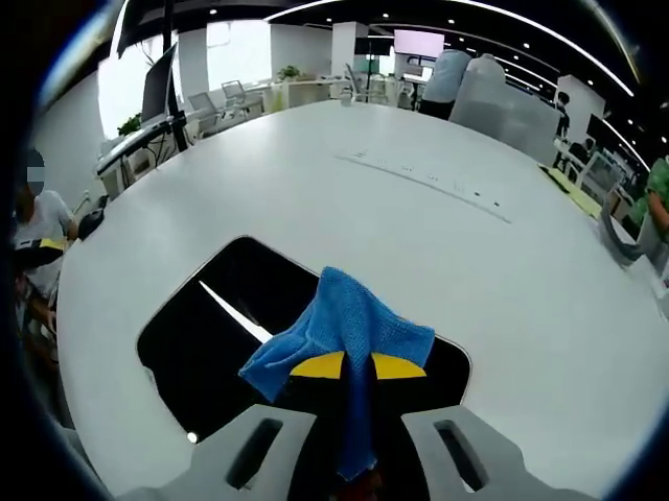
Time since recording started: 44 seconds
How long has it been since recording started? 44 seconds
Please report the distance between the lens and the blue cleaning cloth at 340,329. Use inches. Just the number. 4.7
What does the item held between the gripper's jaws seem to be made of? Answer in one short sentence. It seems to be made of soft woven fabric.
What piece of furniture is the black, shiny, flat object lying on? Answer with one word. Table
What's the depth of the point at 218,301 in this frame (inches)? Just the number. 6.0
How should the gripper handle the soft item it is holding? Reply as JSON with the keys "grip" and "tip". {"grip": "firm pinch on a bunched fold", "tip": "keep the loose edges from snagging as it moves"}
